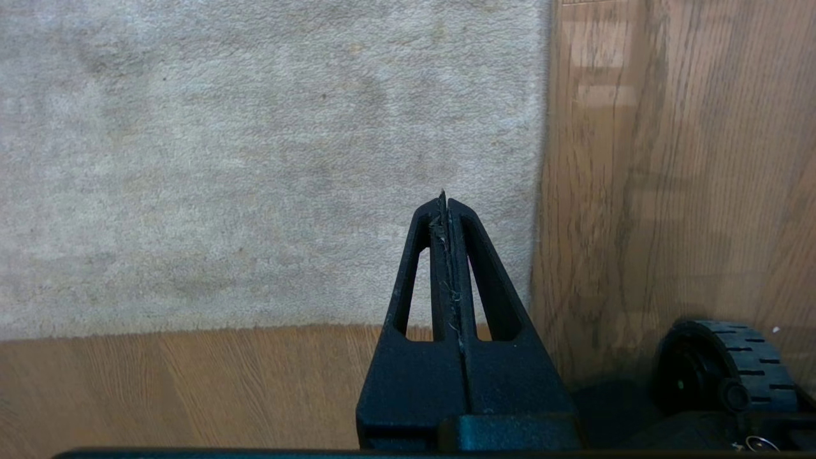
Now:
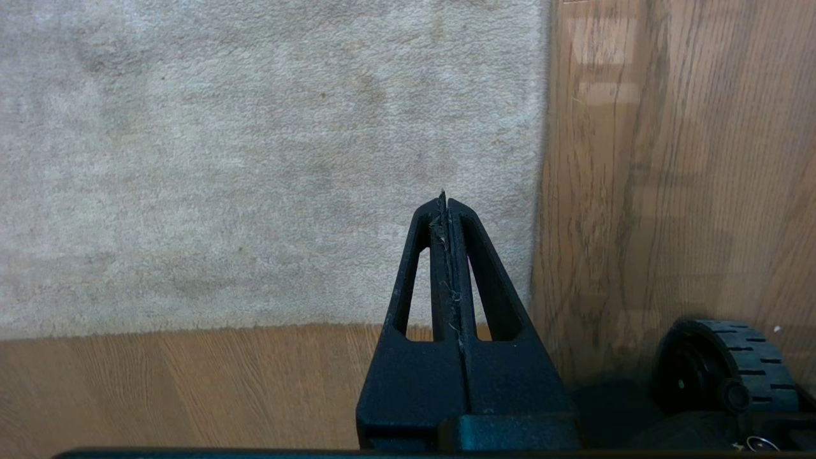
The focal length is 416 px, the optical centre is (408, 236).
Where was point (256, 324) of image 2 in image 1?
[256, 324]
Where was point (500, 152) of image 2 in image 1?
[500, 153]
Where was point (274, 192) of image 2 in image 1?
[275, 193]
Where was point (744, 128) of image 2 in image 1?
[743, 129]
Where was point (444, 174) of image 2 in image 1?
[444, 175]
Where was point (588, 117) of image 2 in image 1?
[587, 118]
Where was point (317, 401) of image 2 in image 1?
[317, 402]
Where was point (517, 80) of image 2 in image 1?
[517, 81]
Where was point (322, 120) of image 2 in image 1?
[322, 121]
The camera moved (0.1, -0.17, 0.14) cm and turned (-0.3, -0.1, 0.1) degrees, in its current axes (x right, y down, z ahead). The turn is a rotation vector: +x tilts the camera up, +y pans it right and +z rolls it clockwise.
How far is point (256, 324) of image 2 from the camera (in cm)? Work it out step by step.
Same point in image 1: (256, 324)
Lens distortion: small
Corrected for the turn = (256, 324) rotated by (0.3, 0.1, -0.1) degrees = (257, 322)
Disparity in y = 322 - 324 = -2 px, too small to triangulate
Depth by eye ~ 53.2 cm
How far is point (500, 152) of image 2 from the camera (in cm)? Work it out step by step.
Same point in image 1: (500, 153)
Lens distortion: small
Corrected for the turn = (500, 153) rotated by (0.3, 0.1, -0.1) degrees = (501, 151)
Disparity in x = 501 - 500 = 1 px, too small to triangulate
Depth by eye ~ 43.1 cm
